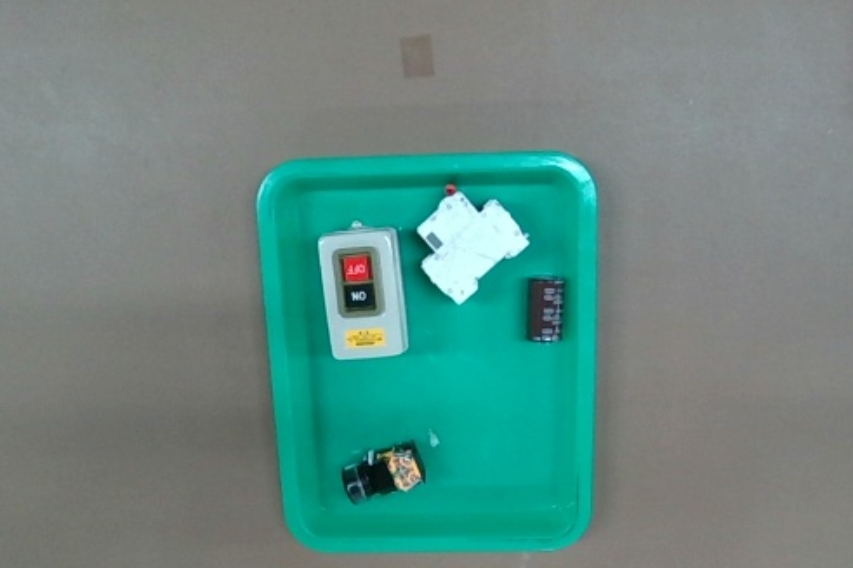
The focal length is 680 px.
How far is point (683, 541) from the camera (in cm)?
60.8
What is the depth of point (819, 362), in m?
0.567
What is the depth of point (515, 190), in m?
0.538
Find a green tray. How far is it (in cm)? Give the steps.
Pixel: (504, 400)
Edges: (425, 156), (430, 550)
Span in pixels = sqrt((430 - 425)**2 + (550 - 156)**2) = 394 px
Physical span ~ 33.0 cm
Distance from the camera = focal length * physical span / span in pixels = 680 * 33.0 / 394 = 57.0 cm
